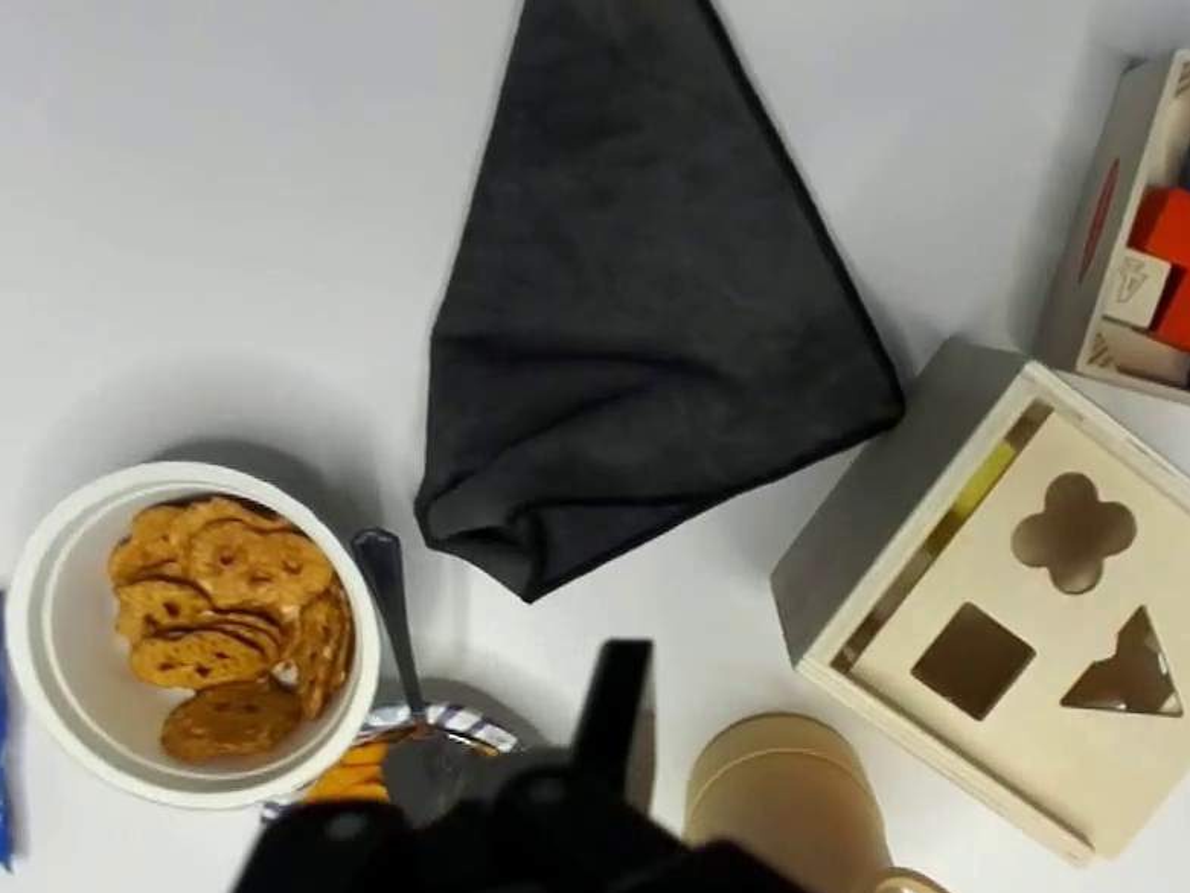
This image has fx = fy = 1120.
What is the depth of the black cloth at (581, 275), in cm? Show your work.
True span ≈ 18.0 cm
Opposite edges: (430, 349), (798, 171)
Apparent span = √((798 − 430)² + (349 − 171)²) = 409 px
Depth = focal length × true span / apparent span = 1120 × 18.0 / 409 = 49.3 cm
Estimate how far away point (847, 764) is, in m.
0.531
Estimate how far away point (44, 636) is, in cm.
48.0
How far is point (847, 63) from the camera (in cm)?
49.2
